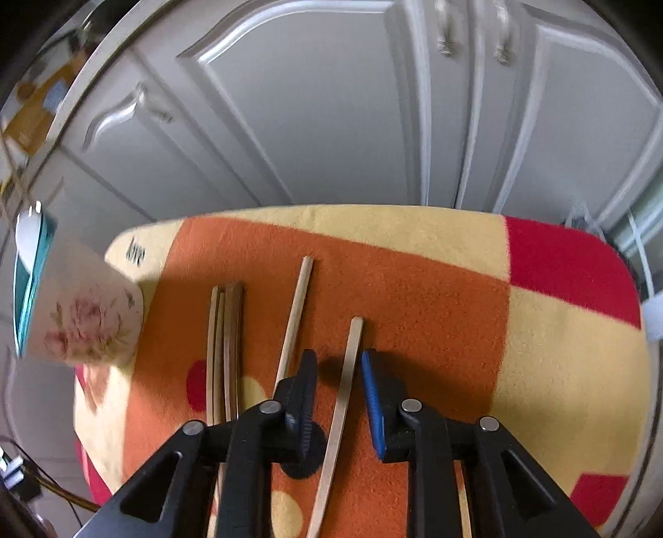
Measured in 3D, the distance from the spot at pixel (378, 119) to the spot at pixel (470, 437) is 389 mm.
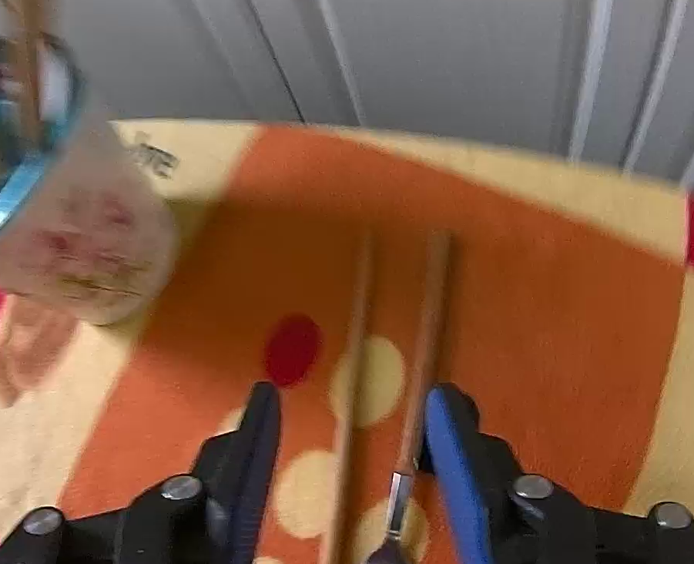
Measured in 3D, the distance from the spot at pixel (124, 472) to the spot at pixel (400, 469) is 143 mm.
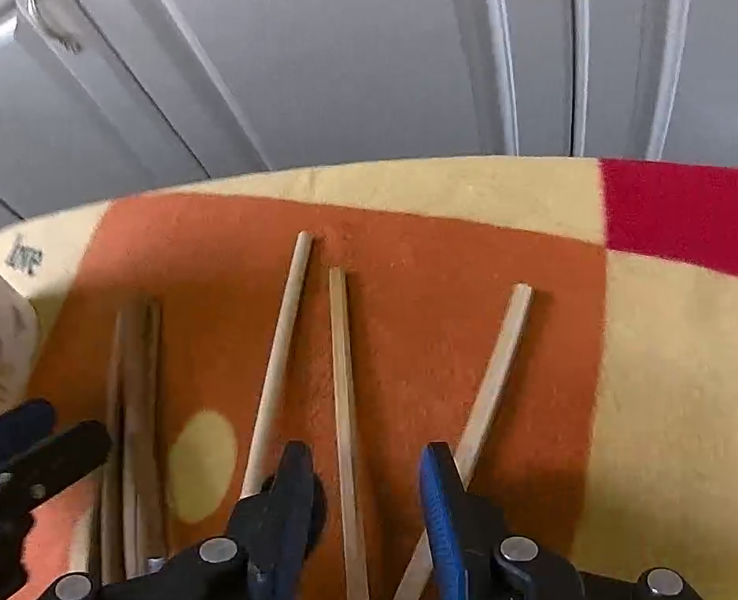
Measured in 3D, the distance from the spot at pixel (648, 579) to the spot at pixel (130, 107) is 602 mm.
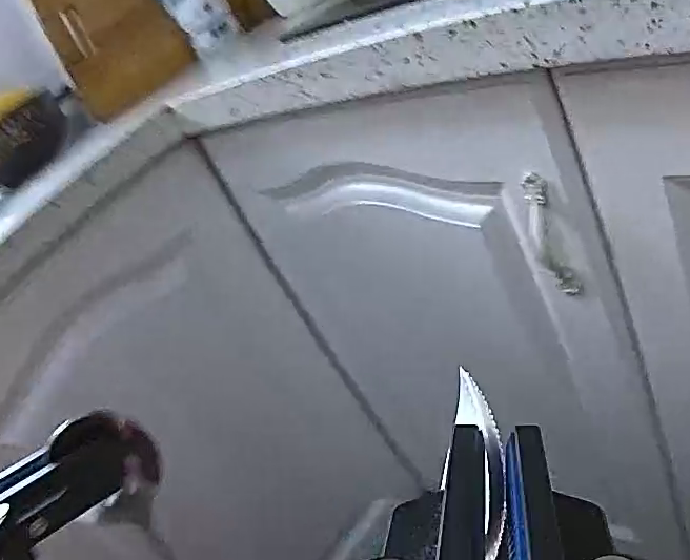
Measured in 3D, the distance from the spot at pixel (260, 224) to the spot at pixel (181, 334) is 154 mm.
